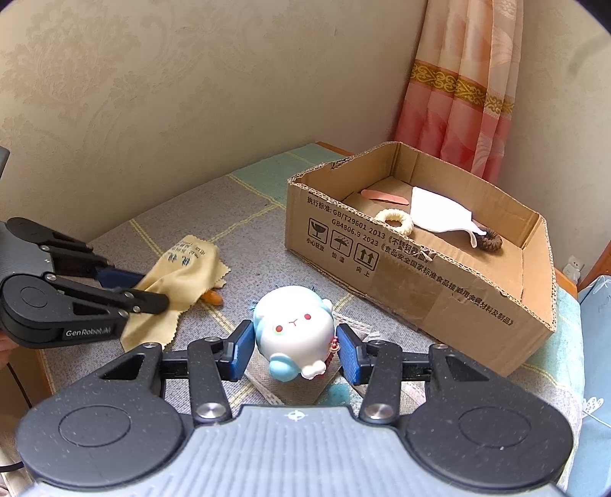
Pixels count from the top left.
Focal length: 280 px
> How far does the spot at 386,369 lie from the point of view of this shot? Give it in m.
0.076 meters.
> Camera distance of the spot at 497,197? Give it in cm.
31.8 centimeters.
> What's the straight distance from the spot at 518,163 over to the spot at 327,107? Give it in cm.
86.3 centimeters.
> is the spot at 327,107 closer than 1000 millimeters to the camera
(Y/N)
Y.
